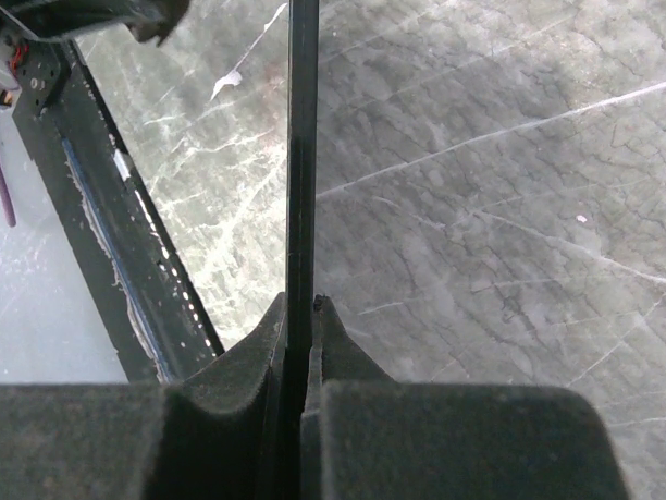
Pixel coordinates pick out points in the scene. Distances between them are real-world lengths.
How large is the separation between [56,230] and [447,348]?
0.412 m

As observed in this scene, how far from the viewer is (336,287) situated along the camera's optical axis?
296mm

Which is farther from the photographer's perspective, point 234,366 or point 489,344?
point 489,344

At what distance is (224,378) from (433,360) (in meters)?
0.202

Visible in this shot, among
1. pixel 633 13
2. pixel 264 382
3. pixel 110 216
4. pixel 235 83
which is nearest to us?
pixel 264 382

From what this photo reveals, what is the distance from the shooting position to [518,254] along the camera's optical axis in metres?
0.235

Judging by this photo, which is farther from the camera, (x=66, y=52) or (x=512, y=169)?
(x=66, y=52)

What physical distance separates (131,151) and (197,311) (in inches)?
5.94

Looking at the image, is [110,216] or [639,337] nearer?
[639,337]

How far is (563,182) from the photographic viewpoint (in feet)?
0.727

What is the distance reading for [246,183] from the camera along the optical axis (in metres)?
0.330

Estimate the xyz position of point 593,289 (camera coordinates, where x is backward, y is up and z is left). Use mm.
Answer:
(-219, -18, -120)

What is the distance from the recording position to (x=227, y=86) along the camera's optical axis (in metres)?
0.332

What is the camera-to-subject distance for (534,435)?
0.103 ft

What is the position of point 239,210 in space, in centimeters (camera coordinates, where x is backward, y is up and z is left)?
(-33.6, 2.8, 6.7)

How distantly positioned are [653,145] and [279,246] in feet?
0.701

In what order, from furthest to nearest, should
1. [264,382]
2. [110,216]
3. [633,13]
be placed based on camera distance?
1. [110,216]
2. [633,13]
3. [264,382]

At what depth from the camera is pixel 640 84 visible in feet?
0.662

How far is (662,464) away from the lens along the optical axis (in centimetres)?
21.0

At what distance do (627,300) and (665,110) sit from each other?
0.270 ft

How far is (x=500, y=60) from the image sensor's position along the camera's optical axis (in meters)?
0.232

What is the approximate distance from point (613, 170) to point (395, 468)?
22.2 centimetres

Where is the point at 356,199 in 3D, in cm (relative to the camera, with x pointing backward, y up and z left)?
(-28.3, 3.0, -1.4)
